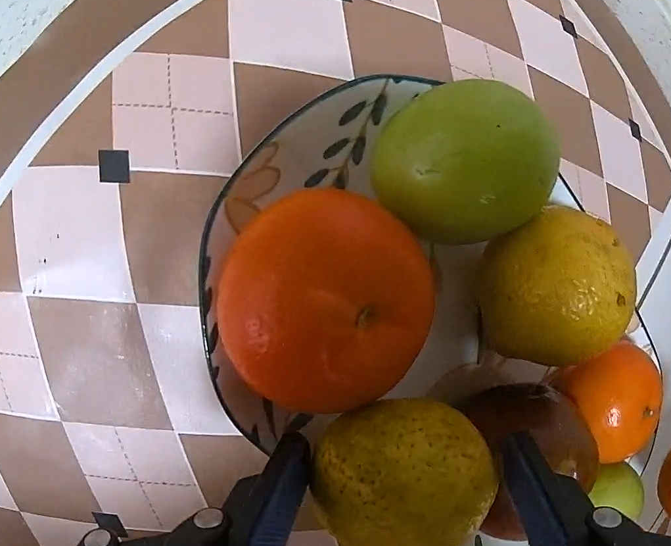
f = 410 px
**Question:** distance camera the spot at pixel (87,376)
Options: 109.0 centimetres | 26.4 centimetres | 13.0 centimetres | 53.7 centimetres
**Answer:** 13.0 centimetres

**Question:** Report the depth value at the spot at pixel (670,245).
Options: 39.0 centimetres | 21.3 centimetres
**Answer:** 21.3 centimetres

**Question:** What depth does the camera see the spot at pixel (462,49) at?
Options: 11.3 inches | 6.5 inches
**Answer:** 6.5 inches

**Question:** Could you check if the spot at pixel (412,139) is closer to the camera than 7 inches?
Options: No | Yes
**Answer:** Yes

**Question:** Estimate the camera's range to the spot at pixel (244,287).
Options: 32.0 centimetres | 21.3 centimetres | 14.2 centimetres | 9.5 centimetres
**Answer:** 9.5 centimetres

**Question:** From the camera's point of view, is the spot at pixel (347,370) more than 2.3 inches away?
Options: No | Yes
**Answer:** Yes

